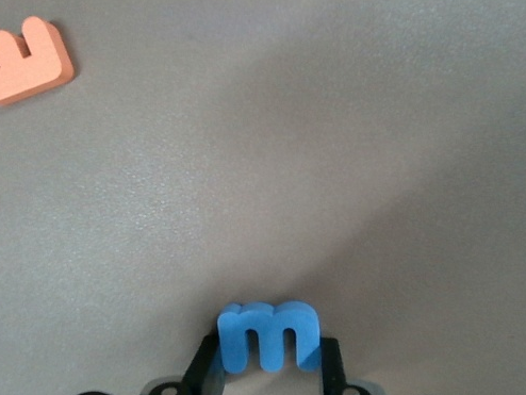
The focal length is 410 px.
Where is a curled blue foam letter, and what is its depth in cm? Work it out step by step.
Position in the image: (258, 317)
Endpoints: (268, 303), (270, 370)
Size in pixels = √((270 - 268)² + (370 - 303)²) = 67 px
True size ≈ 2.4 cm
Depth = focal length · true size / size in pixels = 410 · 2.4 / 67 = 14.7 cm
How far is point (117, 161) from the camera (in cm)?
14.6
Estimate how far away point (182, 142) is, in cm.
14.5
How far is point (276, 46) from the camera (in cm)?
14.0
